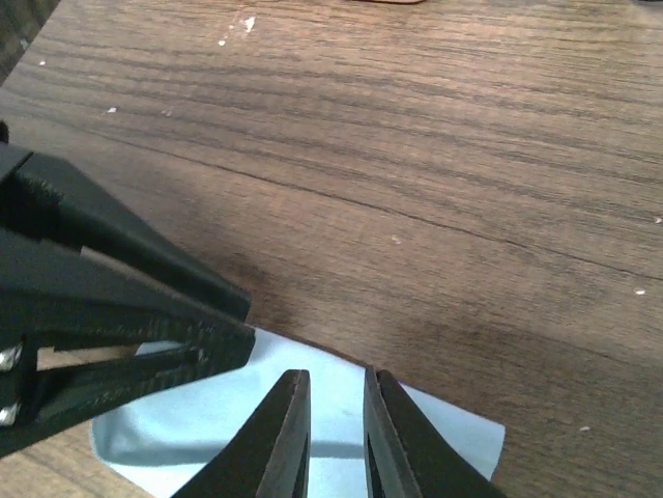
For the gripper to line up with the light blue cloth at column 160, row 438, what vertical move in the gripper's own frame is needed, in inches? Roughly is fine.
Down by 2 inches.
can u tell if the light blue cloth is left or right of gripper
Left.
